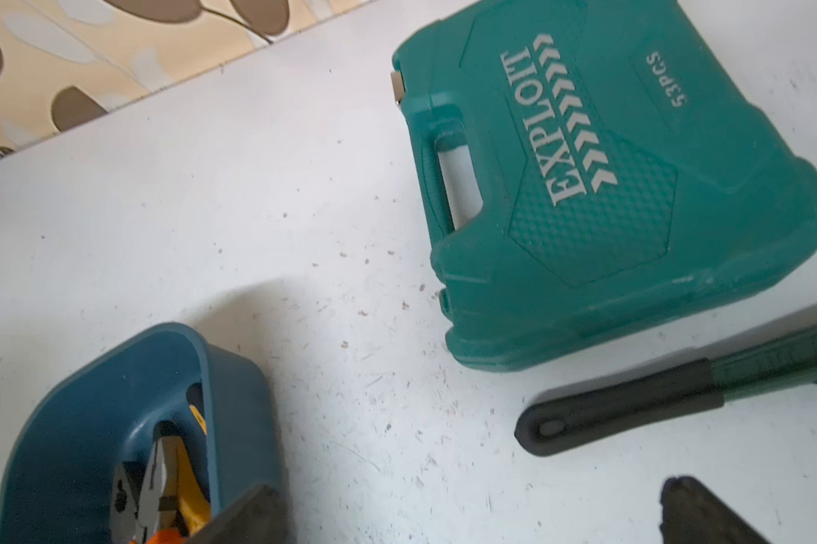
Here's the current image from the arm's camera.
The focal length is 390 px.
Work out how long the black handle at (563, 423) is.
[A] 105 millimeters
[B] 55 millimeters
[A] 105 millimeters
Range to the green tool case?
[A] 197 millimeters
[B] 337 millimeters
[A] 197 millimeters
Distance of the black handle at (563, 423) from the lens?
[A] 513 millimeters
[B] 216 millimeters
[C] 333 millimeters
[B] 216 millimeters
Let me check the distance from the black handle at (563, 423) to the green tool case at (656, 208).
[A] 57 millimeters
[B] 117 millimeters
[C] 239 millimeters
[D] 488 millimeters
[B] 117 millimeters
